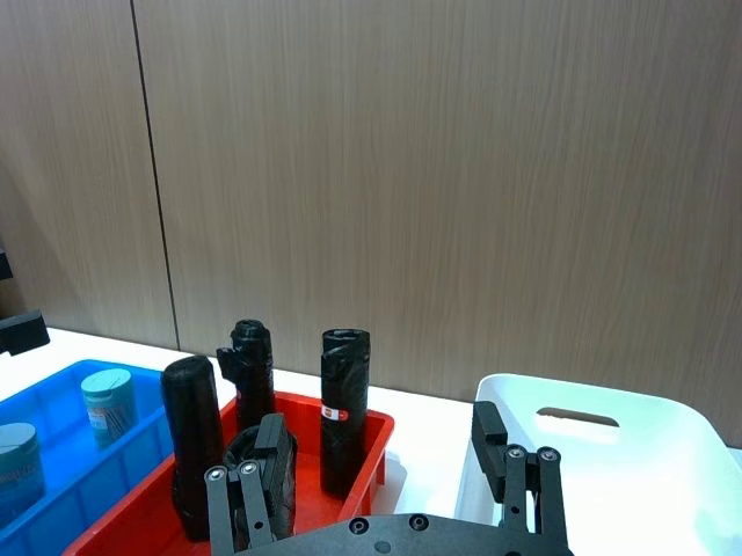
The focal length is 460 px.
Query: How wide is the black roll at (346, 348) from the gripper's point of view?
Result: 41 mm or so.
Query: The length of the black roll at (346, 348) is what?
Result: My estimate is 165 mm.
Query: Estimate the distance between the camera and the black roll at (346, 348).
Result: The depth is 418 mm.
